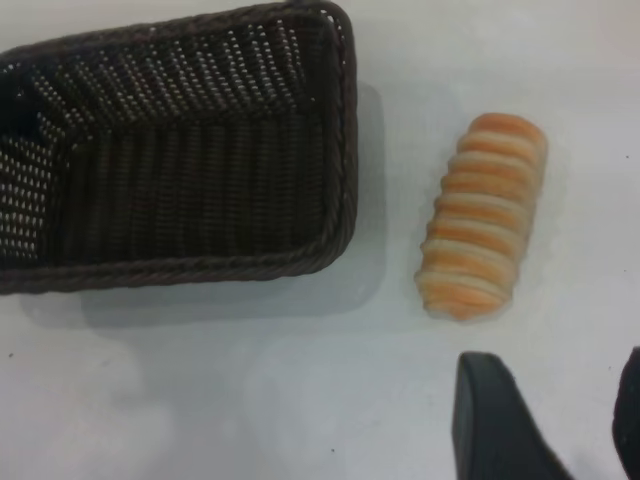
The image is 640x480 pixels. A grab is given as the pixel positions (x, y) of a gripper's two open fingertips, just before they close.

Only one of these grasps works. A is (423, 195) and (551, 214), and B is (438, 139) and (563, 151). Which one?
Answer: A

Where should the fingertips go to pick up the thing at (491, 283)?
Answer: [[420, 207], [547, 233]]

